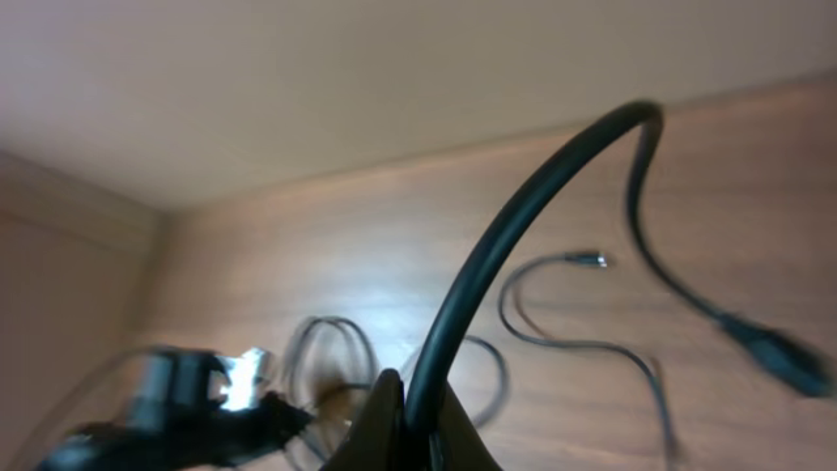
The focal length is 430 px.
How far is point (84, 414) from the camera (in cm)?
84.1
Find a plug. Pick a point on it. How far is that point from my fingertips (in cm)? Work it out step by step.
Where the fingertips would meet: pixel (413, 390), depth ≈ 9.5 cm
Plug: pixel (789, 360), depth ≈ 37.0 cm
Forward = object depth - fingertip depth = 37.0 - 9.5 = 27.5 cm
Right of the fingertips ≈ 33.0 cm
Down from the fingertips ≈ 7.6 cm
Distance = sqrt(forward^2 + right^2 + down^2) = sqrt(27.5^2 + 33.0^2 + 7.6^2) = 43.6 cm
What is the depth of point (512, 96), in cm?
50.1
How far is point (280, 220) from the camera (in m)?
0.77
